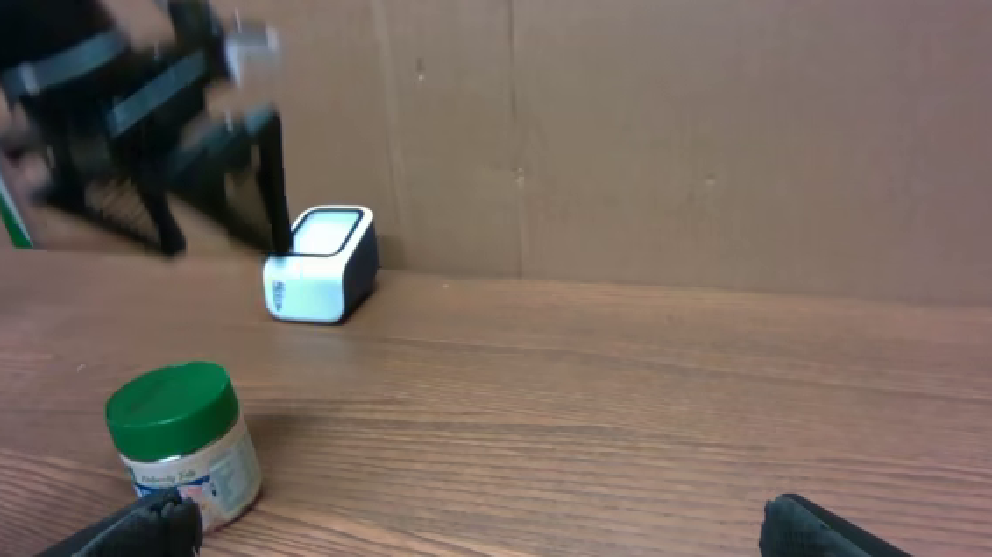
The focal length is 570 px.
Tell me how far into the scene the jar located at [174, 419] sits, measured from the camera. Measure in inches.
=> The depth is 11.7 in.
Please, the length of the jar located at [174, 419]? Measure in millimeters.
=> Estimated 99 mm.
